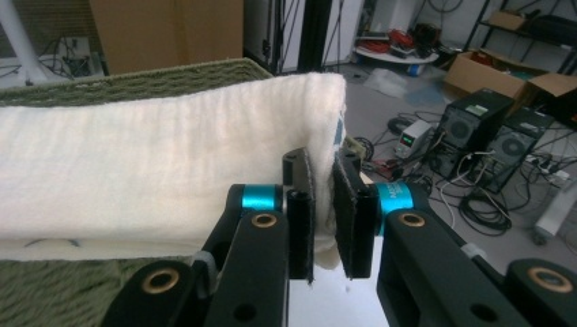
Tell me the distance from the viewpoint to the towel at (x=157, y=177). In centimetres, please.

Approx. 10.5 centimetres.

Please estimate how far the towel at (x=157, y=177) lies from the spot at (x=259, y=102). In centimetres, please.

Approx. 4.5 centimetres.

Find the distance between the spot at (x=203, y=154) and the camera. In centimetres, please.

Approx. 10.5 centimetres.

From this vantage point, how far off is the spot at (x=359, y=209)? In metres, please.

Approx. 0.064 metres.

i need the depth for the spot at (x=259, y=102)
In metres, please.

Approx. 0.103 metres.

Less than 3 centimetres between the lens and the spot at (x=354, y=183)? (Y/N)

N.

